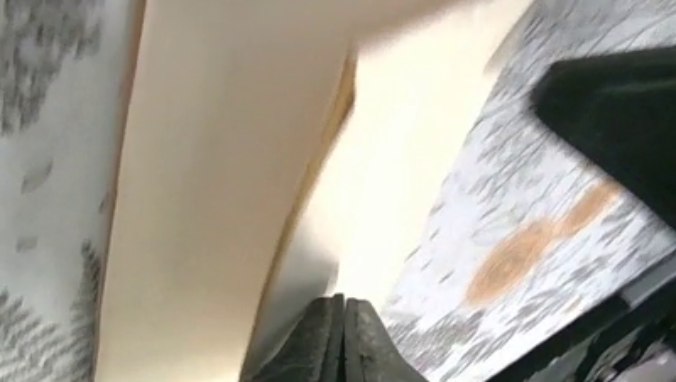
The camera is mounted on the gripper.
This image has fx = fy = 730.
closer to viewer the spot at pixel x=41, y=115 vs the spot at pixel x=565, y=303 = The spot at pixel x=41, y=115
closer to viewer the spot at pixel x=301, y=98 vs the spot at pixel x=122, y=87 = The spot at pixel x=122, y=87
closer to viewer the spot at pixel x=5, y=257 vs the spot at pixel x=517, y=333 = The spot at pixel x=5, y=257
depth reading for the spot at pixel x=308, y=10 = 128 mm
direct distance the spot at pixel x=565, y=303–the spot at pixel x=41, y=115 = 293 mm
